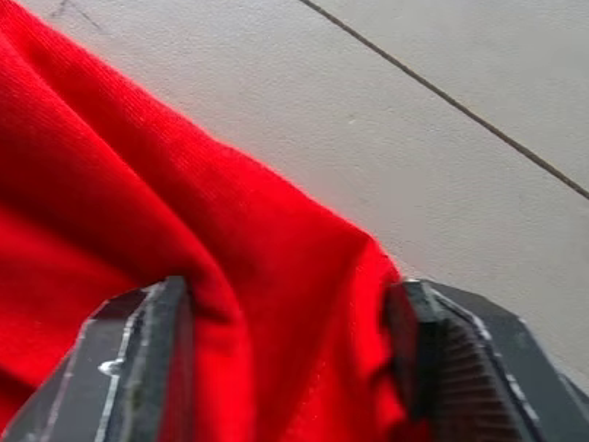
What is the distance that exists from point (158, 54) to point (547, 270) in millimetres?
86

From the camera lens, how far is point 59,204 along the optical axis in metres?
0.085

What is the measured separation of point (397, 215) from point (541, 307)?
3.5cm

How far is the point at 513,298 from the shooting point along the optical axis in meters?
0.115

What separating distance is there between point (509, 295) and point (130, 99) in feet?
0.262

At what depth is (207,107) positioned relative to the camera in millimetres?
105

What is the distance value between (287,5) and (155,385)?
0.077 meters

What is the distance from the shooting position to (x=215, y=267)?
0.094 metres

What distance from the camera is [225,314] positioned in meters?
0.094

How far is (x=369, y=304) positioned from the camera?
9.7cm

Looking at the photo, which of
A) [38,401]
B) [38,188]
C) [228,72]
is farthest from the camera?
[228,72]

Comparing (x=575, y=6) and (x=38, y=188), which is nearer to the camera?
(x=38, y=188)

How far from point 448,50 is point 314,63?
0.090ft

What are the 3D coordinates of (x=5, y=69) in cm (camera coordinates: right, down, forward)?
(-4.2, -2.2, 8.0)

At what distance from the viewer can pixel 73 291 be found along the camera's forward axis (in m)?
0.088

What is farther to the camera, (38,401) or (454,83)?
(454,83)

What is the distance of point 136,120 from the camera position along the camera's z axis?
90mm

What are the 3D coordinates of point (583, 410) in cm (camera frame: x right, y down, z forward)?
(3.3, 2.1, 6.7)

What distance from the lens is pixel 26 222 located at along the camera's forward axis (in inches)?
3.38

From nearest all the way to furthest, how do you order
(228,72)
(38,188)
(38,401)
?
(38,401) → (38,188) → (228,72)

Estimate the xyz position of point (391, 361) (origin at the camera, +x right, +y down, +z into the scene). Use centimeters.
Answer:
(1.5, 2.2, 9.2)

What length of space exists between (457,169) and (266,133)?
0.038 meters
